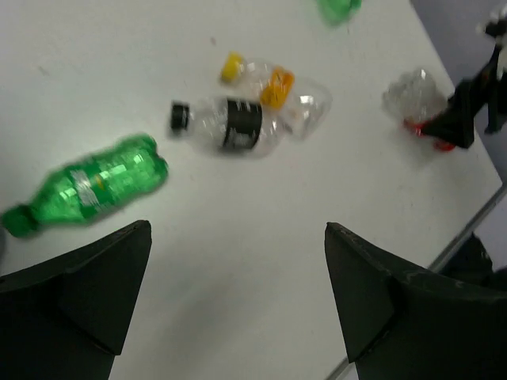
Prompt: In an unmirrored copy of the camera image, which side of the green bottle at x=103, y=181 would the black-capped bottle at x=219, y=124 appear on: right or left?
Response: right

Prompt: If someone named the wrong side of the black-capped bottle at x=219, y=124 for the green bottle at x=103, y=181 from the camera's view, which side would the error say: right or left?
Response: right

